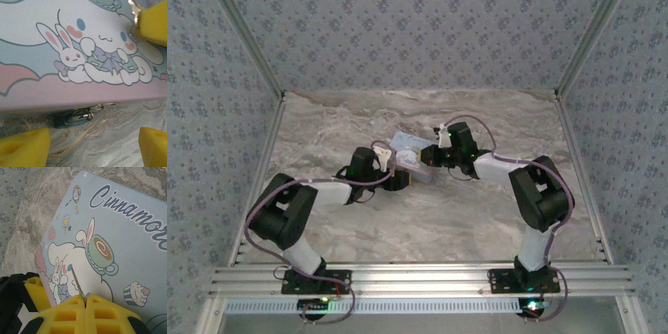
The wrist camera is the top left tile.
**Along the approach direction, how far is the padlock at (71, 119) past the fingertips?**
0.011 m

**What's the tool-frame vertical offset between the gripper's line and the padlock at (71, 119)?**
0.004 m up

**Sideways distance, fingertips to the padlock at (71, 119)?**
0.017 m left

